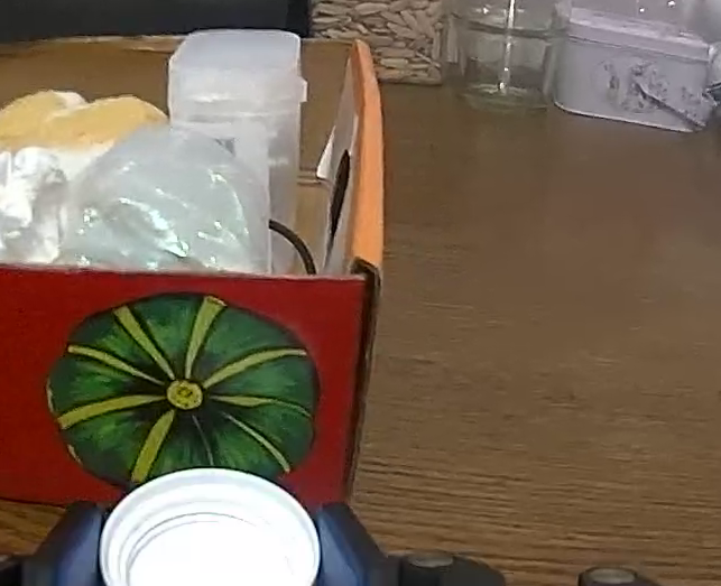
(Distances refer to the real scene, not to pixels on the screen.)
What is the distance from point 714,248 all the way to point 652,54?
21.7cm

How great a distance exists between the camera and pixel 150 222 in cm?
19.3

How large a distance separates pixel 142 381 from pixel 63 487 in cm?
4.3

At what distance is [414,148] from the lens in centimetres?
46.3

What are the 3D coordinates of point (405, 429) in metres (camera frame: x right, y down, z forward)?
(0.014, 0.040, 0.243)

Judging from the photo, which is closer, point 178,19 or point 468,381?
point 468,381

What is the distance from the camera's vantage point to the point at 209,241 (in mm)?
197

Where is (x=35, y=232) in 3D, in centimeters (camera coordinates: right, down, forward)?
(-8.2, -1.6, 20.0)

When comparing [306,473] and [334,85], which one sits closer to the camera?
[306,473]

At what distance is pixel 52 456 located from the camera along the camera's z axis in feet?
0.615

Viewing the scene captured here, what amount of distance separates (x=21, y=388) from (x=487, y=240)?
0.233 m

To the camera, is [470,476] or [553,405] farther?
[553,405]

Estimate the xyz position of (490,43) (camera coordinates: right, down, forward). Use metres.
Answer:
(0.091, -0.166, 0.539)

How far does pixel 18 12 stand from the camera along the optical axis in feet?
1.905

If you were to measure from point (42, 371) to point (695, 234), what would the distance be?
0.323m

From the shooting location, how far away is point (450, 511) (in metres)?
0.213

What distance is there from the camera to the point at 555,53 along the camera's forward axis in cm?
54.8

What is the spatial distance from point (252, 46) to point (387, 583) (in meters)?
0.227

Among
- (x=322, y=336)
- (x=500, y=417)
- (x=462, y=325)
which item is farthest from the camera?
(x=462, y=325)

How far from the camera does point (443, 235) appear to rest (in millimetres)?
364

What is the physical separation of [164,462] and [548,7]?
1.559 feet

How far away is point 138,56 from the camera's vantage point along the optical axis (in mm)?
364

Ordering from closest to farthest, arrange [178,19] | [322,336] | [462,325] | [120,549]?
[120,549]
[322,336]
[462,325]
[178,19]
